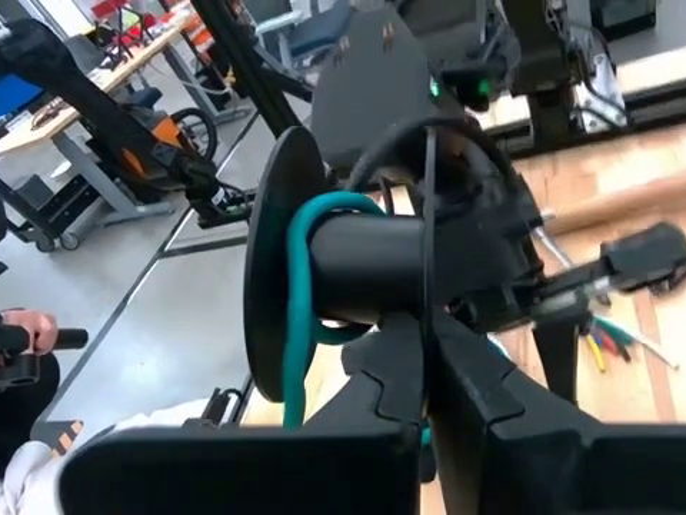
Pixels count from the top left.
Say which is more distant from the camera: the surface at (x=506, y=136) or the black reel at (x=375, y=258). Answer: The surface at (x=506, y=136) is deeper.
How far away from the viewer does the surface at (x=330, y=404) sit? Answer: The camera is 6.4 centimeters from the surface at (x=330, y=404).
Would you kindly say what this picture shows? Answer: A black gripper is at a black spool with a teal cord looped around it, above a wooden work surface in a workshop-like room.
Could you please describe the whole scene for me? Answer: In the foreground, black gripper jaws are at a black spool that has a teal cord around it. Behind it are black robotic equipment and a wooden surface with some tools on it. On the left there is a grey floor, a desk and a person's hand near a black handle.
Give me the range from the camera to the surface at (x=70, y=355). Answer: I'd estimate 239.7 centimeters.
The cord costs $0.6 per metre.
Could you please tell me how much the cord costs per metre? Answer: $0.6 per metre
So how far away from us is the surface at (x=32, y=105) in this picture? Answer: It's about 316.6 centimeters away.
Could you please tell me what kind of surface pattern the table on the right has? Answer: It has a wood-grain look, with light and darker brown strips.
